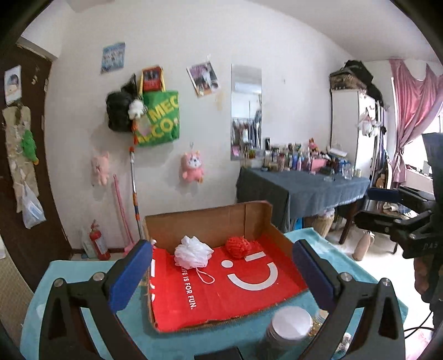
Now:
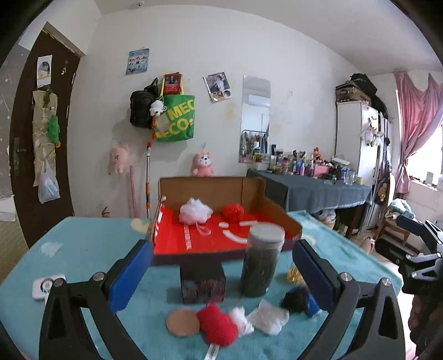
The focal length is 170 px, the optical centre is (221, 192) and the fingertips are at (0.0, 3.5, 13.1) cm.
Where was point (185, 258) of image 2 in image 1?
[191, 328]
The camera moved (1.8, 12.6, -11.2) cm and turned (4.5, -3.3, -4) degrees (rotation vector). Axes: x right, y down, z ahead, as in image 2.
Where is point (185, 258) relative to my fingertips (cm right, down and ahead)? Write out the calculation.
Match in image 1: (191, 328)
Lens distortion: too large to triangulate
Depth by eye ≈ 32.4 cm
Right of the camera ≈ -7.5 cm
Down from the camera ≈ 13.7 cm
Offset = (right, down, depth) − fingertips = (-7.5, 13.7, 32.4) − (0.0, 3.5, 13.1) = (-7.5, 10.2, 19.3) cm
If I closed now, would that point be between the fingertips? no
